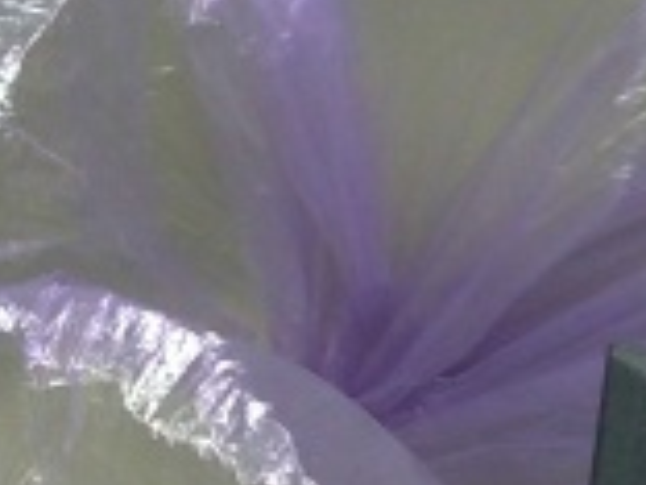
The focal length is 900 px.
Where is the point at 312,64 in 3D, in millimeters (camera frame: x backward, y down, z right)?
(-185, -35, -3)

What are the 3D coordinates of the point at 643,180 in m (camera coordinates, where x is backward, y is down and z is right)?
(-0.175, -0.011, 0.058)

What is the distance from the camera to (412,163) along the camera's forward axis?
0.195 meters

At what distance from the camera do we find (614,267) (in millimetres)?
180

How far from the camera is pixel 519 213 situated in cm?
18.9

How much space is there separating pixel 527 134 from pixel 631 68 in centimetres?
2.2

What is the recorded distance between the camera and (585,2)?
0.180 metres

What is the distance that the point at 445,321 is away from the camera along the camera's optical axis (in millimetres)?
201

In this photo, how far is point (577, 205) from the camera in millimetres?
182

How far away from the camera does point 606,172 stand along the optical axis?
17.9cm

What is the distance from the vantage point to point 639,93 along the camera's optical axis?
175mm

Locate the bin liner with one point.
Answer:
(329, 250)
